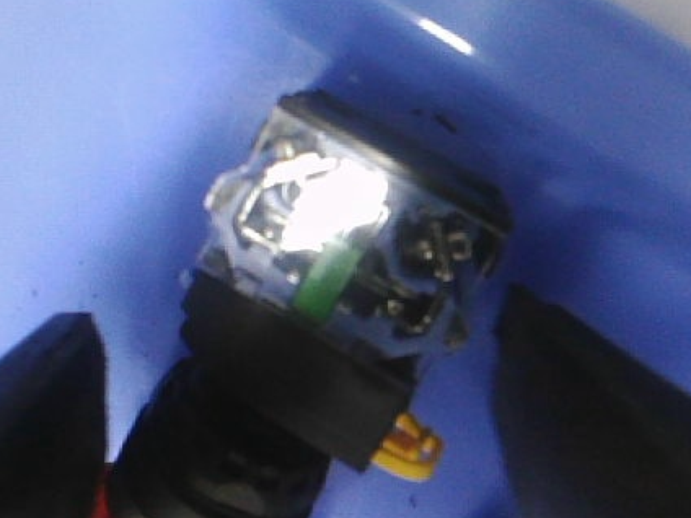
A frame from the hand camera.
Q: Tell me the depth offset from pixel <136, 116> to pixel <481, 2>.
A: -39 millimetres
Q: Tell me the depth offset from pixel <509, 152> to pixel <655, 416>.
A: -34 millimetres
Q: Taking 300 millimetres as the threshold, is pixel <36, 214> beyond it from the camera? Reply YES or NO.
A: NO
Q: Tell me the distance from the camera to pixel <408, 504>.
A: 142 millimetres
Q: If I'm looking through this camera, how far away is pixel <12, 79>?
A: 133 millimetres
